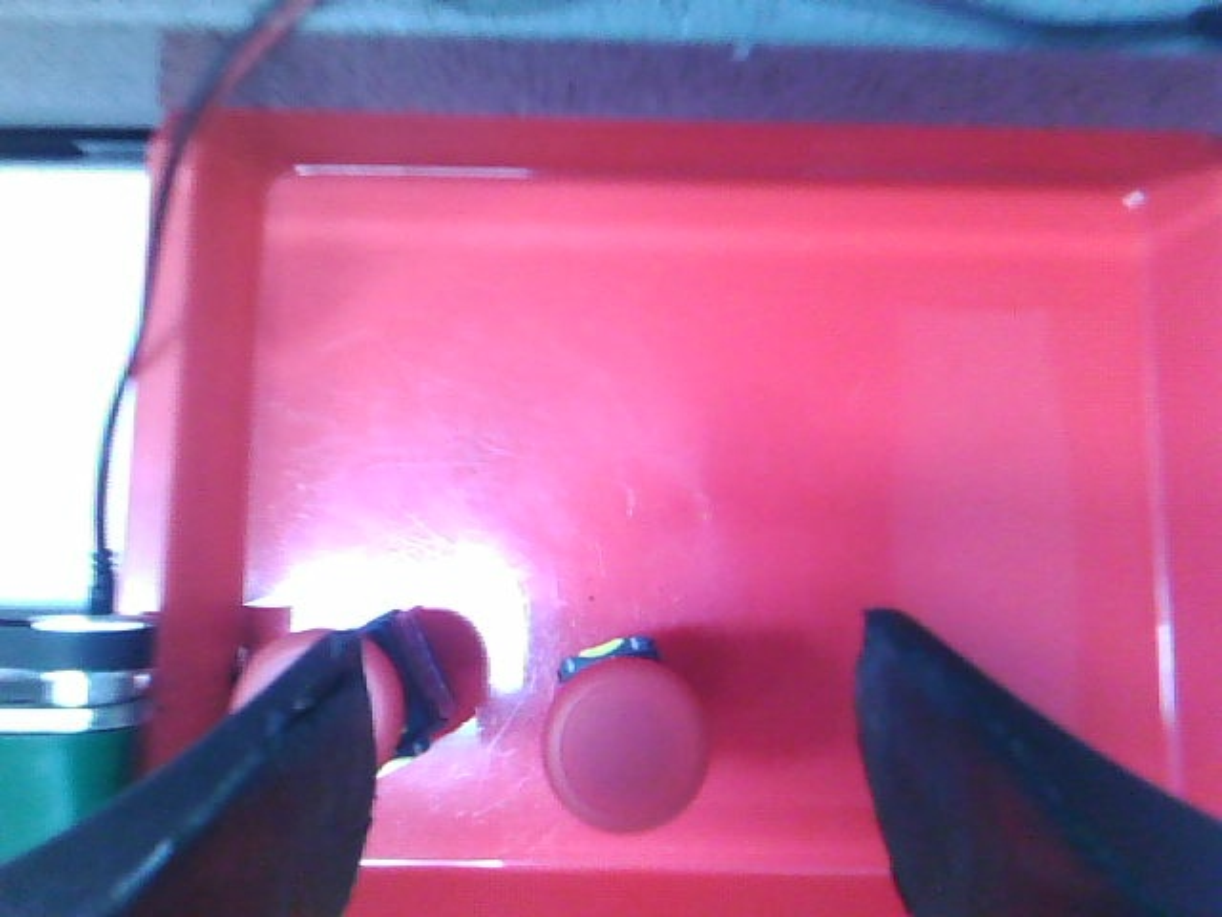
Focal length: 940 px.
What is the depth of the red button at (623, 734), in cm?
21.2
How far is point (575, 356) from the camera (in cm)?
30.1
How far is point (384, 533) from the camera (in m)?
0.292
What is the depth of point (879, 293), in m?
0.304
